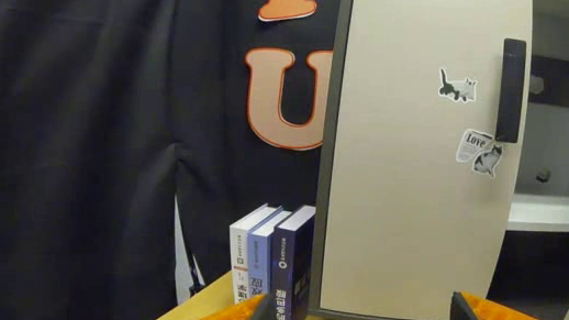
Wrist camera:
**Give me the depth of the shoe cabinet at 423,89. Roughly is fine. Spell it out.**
Seventeen inches.

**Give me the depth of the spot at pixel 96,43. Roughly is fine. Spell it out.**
Thirty-two inches.

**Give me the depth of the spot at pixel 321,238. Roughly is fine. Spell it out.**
Twenty inches.

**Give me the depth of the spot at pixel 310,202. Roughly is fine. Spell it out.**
Forty-two inches.

